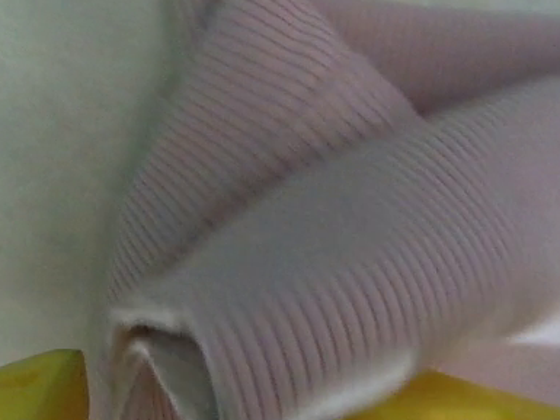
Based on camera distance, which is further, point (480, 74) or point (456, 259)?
point (480, 74)

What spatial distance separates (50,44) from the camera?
88 mm

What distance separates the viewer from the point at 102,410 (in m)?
0.114

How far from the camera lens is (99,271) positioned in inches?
4.14

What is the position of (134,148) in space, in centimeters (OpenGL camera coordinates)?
(-2.6, 1.1, -9.8)

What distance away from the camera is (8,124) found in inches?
3.57

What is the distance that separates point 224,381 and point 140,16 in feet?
0.192

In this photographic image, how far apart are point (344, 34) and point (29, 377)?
0.245 feet

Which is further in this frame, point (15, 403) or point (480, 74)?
point (480, 74)

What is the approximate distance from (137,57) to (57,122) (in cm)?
1.8

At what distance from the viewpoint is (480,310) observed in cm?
8.6

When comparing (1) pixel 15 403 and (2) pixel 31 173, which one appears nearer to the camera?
(1) pixel 15 403

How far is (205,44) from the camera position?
0.300 ft

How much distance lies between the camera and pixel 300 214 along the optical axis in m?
0.082

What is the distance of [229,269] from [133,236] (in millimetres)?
26

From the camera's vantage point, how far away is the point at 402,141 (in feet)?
0.292

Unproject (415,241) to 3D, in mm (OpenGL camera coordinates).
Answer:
(18, -4, -81)

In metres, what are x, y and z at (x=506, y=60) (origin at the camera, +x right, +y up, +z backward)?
(0.042, 0.028, -0.111)

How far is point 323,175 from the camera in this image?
8.7cm

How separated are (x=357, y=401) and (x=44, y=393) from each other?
0.133ft
